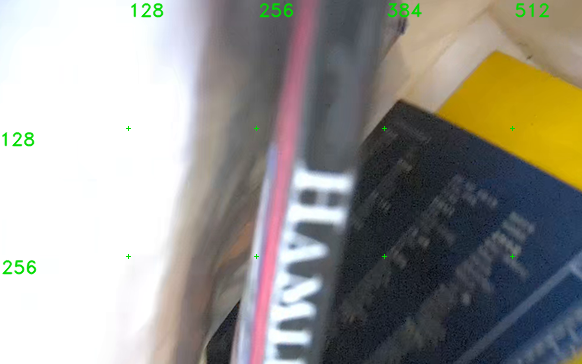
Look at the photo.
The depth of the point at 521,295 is 14.2 cm.
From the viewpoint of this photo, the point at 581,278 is 13.4 cm away.
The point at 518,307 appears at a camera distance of 14.0 cm.
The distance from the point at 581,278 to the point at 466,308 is 3.5 cm.
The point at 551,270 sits 14.1 cm from the camera.
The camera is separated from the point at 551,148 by 17.9 cm.
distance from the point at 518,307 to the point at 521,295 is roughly 0.4 cm
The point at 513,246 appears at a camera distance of 15.4 cm.
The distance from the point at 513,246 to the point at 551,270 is 1.5 cm.
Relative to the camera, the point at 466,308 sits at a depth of 15.2 cm.
